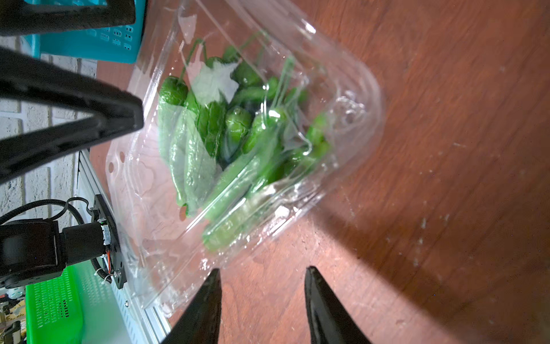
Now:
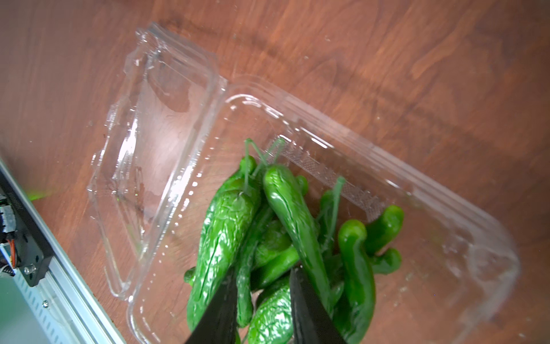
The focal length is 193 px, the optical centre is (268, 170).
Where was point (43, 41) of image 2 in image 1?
hidden
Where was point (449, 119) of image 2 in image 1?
[422, 18]
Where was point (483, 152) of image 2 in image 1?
[479, 35]
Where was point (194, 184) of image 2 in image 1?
hidden
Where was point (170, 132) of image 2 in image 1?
hidden
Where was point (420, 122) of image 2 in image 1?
[389, 37]
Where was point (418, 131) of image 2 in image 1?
[390, 47]
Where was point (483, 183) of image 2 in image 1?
[493, 71]
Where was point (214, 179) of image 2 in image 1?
hidden
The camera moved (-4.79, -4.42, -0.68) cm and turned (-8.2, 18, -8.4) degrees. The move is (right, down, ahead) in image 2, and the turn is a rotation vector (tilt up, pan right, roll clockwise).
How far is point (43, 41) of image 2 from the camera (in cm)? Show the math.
Same point in image 1: hidden, so can't triangulate
Depth ≈ 22.7 cm
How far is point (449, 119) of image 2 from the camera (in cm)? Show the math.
Same point in image 1: (422, 18)
Lens distortion: small, but non-square pixels can throw off triangulation
Depth ≈ 10.6 cm
